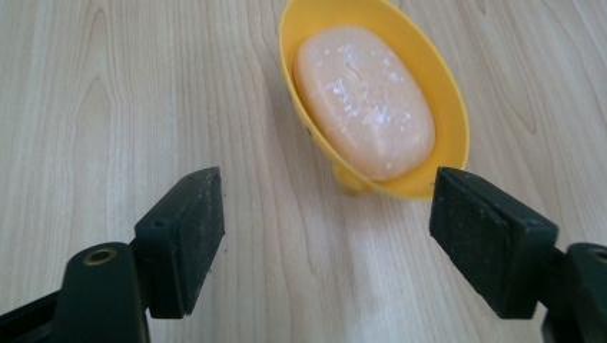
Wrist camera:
| the dish near [450, 107] observed depth | 159mm |
| the point at [245, 155] depth | 197mm |
| the point at [367, 137] depth value | 148mm |
| Euclidean the dish near [450, 107]–the point at [500, 26] | 125mm |
| the point at [367, 137] to the point at [471, 255] dist | 77mm |
